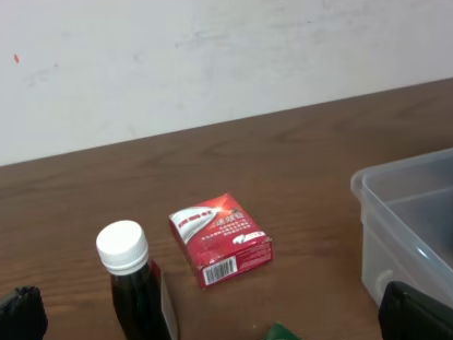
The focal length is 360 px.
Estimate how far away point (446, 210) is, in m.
0.280
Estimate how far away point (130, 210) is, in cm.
43.8
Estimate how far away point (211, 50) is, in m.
0.557
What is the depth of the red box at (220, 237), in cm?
33.1
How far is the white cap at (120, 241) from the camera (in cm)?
23.1
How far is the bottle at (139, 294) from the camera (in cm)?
24.0
